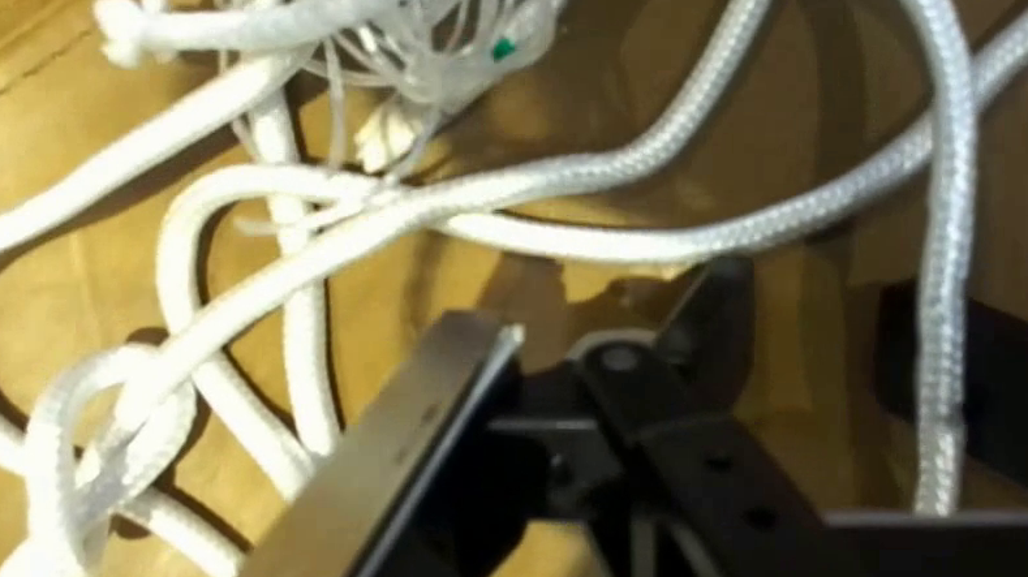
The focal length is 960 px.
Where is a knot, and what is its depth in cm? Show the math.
Pixel: (80, 487)
Edge pixels: (29, 422), (136, 495)
Span in the image = sqrt((136 - 29)^2 + (495 - 422)^2) = 130 px
Real span: about 2.1 cm
Distance from the camera = focal length * real span / span in the image = 960 * 2.1 / 130 = 15.5 cm
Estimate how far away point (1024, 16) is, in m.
0.15
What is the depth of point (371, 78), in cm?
15.7
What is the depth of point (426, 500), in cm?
9.7
